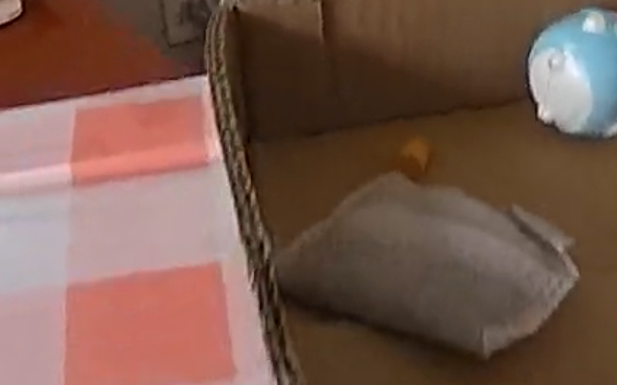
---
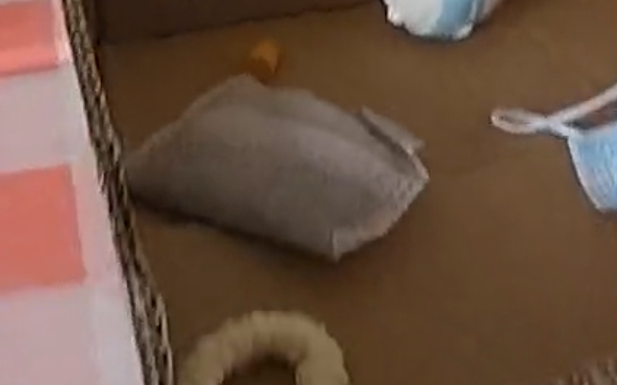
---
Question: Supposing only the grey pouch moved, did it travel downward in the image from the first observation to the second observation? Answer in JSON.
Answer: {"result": "no"}

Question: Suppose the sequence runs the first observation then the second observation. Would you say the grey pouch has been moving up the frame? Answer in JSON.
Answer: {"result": "yes"}

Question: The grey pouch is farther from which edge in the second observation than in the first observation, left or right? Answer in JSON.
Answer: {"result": "right"}

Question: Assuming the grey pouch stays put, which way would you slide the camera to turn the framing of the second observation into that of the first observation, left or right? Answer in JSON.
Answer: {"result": "left"}

